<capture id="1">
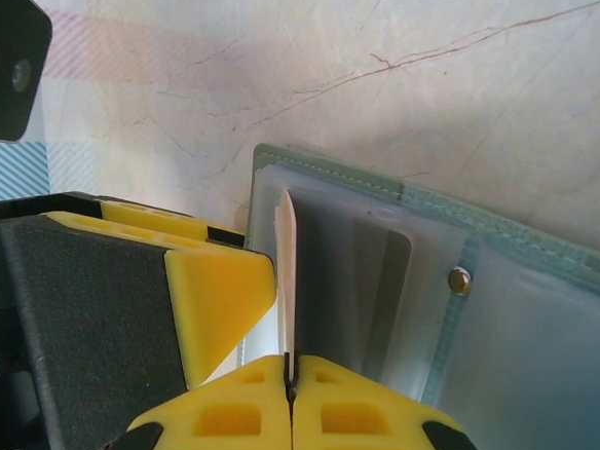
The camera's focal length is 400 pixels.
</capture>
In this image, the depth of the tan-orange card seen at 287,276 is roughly 4.6 inches.
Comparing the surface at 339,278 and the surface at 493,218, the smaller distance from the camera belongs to the surface at 493,218.
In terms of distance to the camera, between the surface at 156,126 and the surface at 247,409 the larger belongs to the surface at 156,126.
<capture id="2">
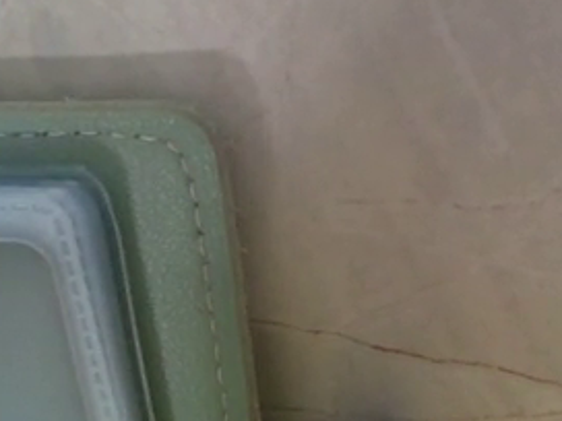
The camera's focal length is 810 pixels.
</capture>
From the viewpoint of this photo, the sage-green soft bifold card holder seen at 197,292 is 3.2 inches away.
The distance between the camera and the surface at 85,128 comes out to 3.0 inches.
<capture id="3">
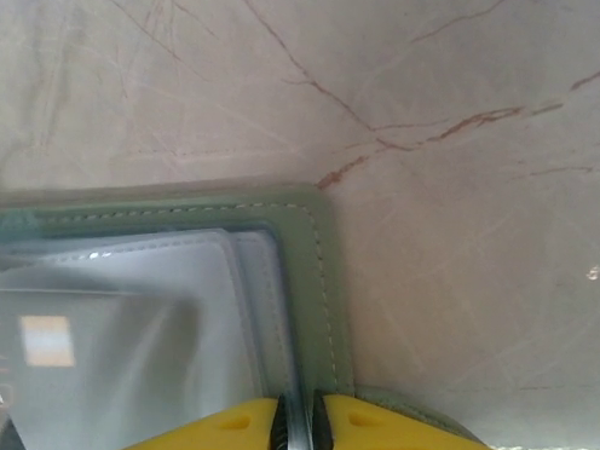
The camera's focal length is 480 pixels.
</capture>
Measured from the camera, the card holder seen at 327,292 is 3.3 inches away.
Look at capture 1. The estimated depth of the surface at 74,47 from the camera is 13.4 inches.
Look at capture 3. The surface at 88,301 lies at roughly 3.6 inches from the camera.
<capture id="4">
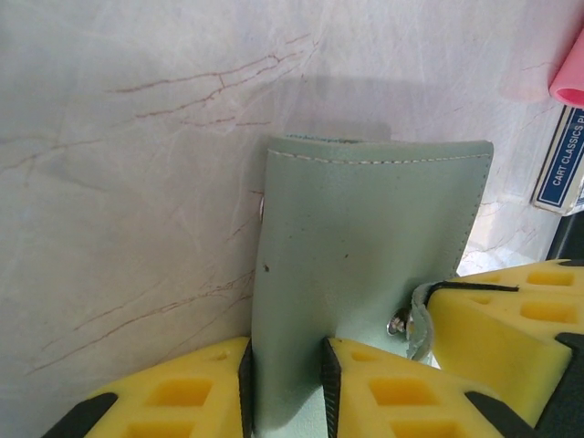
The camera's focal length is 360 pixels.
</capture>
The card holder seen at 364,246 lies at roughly 3.2 inches from the camera.
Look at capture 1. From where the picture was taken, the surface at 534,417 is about 3.3 inches away.
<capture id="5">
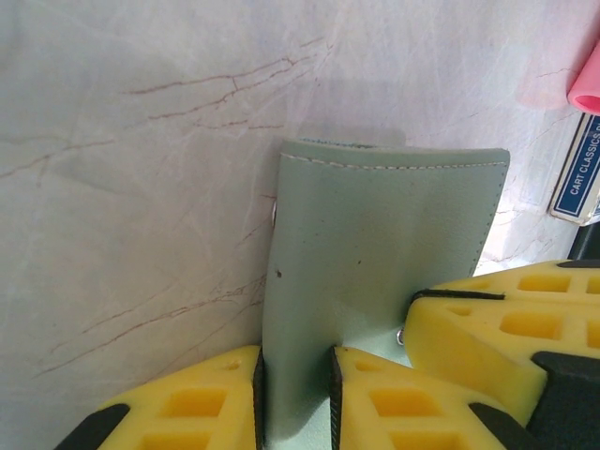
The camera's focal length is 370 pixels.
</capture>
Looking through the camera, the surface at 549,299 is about 3.2 inches away.
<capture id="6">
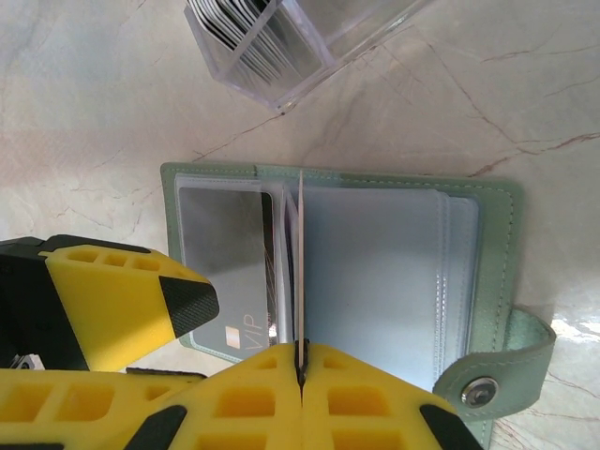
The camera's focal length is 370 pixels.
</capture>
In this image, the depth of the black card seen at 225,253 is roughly 7.1 inches.
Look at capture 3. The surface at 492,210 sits 2.9 inches from the camera.
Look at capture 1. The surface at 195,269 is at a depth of 3.8 inches.
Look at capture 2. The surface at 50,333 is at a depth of 3.4 inches.
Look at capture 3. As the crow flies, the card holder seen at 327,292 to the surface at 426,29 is 1.8 inches.
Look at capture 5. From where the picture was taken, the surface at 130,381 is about 2.9 inches away.
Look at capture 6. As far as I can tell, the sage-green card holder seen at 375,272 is 5.4 inches from the camera.
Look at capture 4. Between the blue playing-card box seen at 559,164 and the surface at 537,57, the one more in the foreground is the surface at 537,57.
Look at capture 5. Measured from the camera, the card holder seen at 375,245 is 3.2 inches away.
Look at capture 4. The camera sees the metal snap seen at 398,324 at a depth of 4.1 inches.
